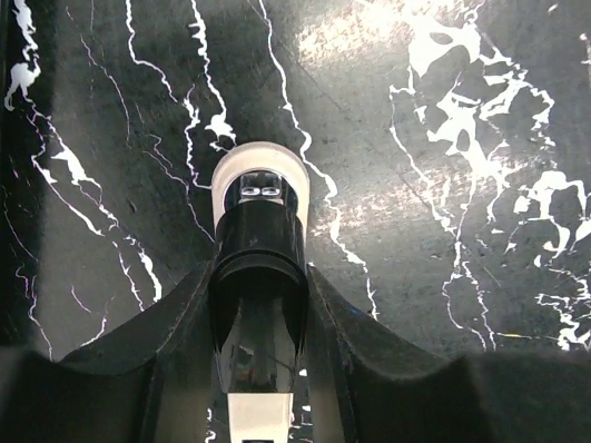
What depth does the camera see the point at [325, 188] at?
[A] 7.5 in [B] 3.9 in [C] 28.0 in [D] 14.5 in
A
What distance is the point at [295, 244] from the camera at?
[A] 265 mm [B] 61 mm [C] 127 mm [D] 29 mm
C
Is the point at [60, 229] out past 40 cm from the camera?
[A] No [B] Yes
A
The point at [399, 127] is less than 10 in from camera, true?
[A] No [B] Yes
B
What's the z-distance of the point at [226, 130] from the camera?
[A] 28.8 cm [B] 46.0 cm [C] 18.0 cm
C
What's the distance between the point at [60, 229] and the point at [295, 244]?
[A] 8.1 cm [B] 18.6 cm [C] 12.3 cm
C
